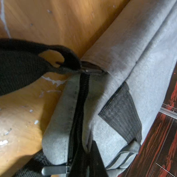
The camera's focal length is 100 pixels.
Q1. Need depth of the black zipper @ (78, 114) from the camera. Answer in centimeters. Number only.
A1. 9.0

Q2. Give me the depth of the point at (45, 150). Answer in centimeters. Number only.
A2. 9.7

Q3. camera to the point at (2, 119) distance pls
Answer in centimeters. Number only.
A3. 7.7

